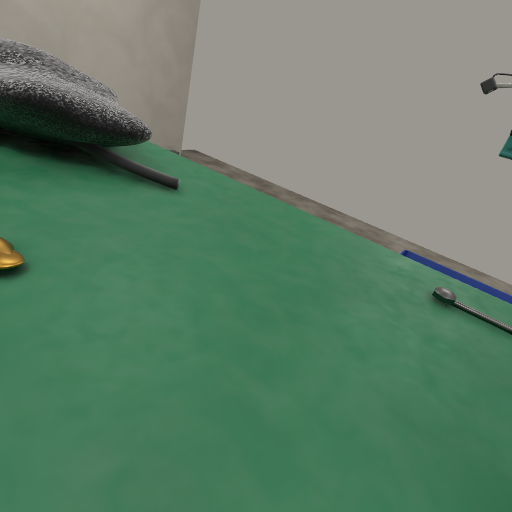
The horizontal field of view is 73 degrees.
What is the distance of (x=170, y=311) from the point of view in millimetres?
363

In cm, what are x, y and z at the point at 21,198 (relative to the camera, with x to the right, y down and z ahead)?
(-34.4, -8.4, 50.9)

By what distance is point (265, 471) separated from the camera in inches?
9.40

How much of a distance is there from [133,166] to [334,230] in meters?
0.416

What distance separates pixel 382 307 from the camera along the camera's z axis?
1.547ft

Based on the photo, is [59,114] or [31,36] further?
[31,36]

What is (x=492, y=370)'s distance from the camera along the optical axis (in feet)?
1.321

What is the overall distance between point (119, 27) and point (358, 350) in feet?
10.611

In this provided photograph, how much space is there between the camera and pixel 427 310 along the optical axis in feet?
1.618

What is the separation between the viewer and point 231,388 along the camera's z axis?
0.965 feet

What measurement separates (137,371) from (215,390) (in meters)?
0.066

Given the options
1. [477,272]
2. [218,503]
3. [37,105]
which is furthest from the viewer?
[477,272]

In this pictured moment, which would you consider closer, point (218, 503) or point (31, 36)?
point (218, 503)

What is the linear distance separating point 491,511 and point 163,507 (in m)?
0.232

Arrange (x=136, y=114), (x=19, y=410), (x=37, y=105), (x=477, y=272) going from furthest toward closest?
(x=136, y=114)
(x=477, y=272)
(x=37, y=105)
(x=19, y=410)

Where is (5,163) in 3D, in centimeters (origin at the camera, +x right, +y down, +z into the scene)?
(-44.0, -16.3, 61.0)

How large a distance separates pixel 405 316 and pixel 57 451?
1.344 feet

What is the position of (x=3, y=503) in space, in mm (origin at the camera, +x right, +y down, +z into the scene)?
(-138, 136, 190)

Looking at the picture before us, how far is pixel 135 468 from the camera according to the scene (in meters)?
0.221

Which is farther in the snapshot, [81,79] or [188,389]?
[81,79]

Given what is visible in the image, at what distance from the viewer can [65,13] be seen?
2398 mm

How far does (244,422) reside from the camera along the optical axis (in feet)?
0.881

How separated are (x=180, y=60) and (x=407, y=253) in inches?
106.89
